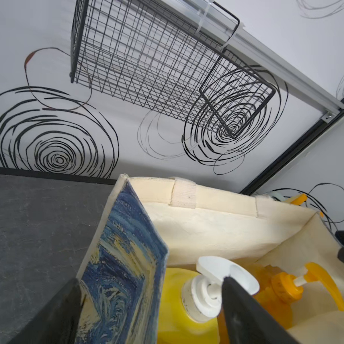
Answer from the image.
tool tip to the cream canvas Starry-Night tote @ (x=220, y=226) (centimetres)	20
